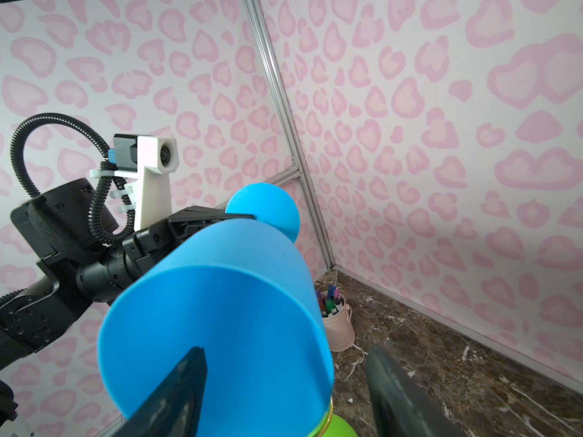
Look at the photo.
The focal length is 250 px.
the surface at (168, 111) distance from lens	0.648 m
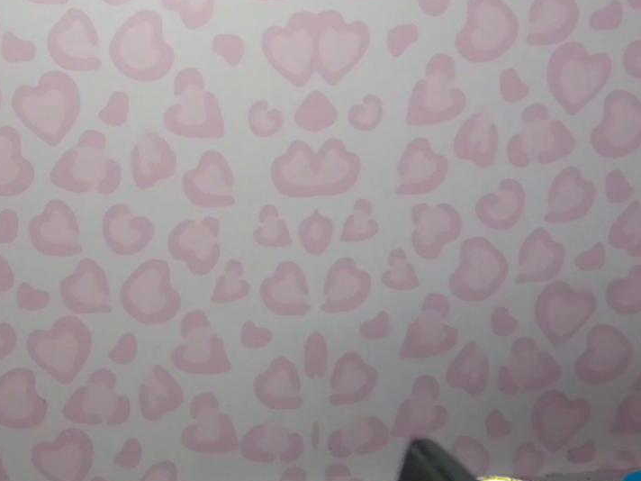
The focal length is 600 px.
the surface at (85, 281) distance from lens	0.661 m
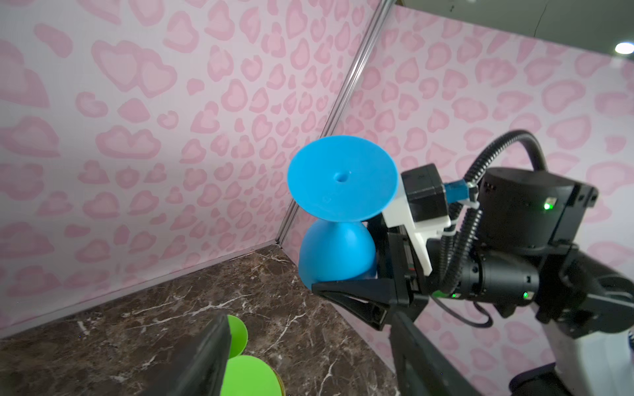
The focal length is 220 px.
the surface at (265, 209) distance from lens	0.867 m
